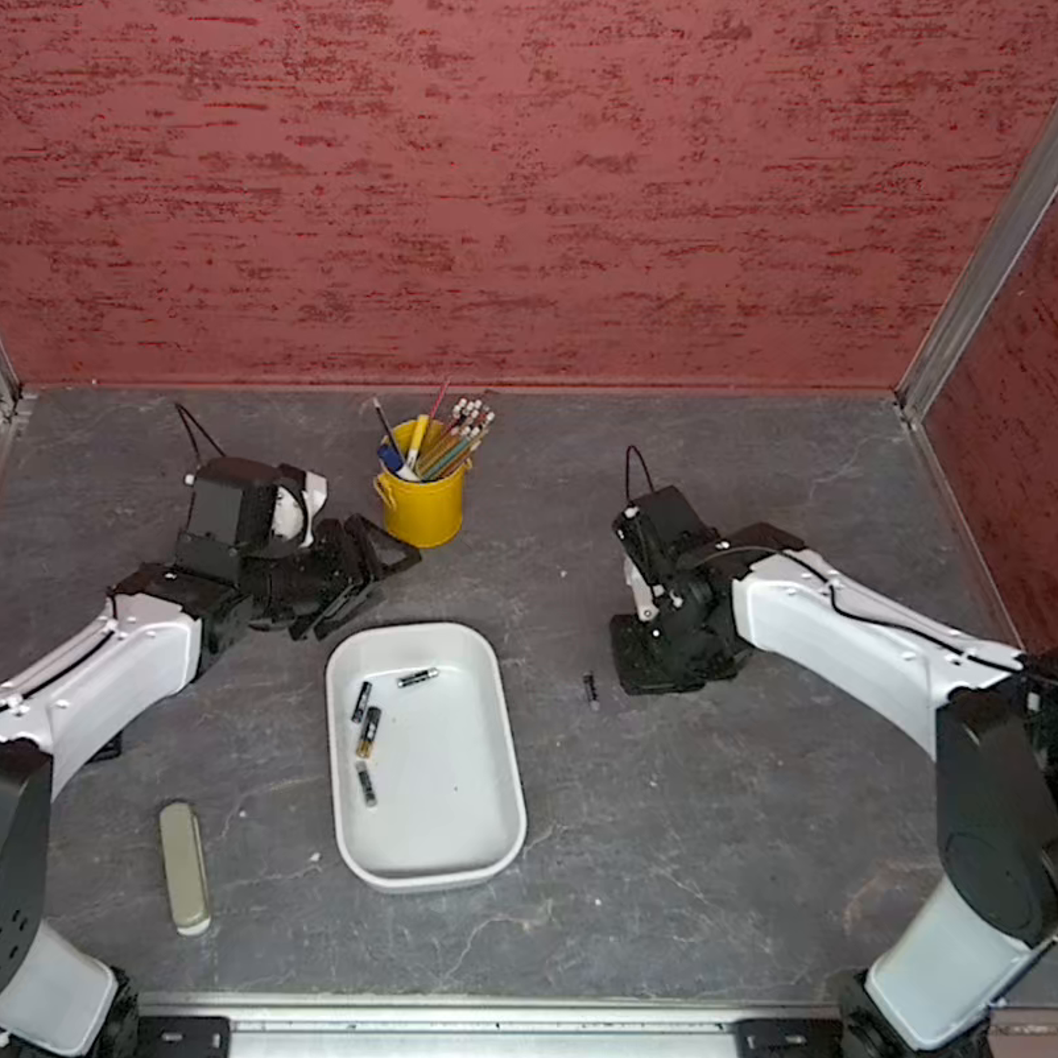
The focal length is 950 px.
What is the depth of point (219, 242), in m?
1.09
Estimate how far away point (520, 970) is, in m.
0.81
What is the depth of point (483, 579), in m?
1.06
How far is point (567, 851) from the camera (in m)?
0.87
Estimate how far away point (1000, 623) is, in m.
1.08
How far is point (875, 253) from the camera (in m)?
1.11
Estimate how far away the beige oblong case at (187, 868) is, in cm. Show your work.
Opposite edges: (178, 799), (196, 938)
Real size: about 11.4 cm
Size in the image = sqrt((196 - 178)^2 + (938 - 799)^2) = 140 px
Distance from the camera = focal length * real size / size in the image = 950 * 11.4 / 140 = 77.4 cm
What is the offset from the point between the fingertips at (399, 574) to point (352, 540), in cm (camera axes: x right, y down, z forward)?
-3.7, -3.6, -7.8
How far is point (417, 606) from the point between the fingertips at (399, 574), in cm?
17.4
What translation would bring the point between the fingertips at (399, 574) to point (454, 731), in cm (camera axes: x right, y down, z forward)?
5.3, 15.9, 5.8
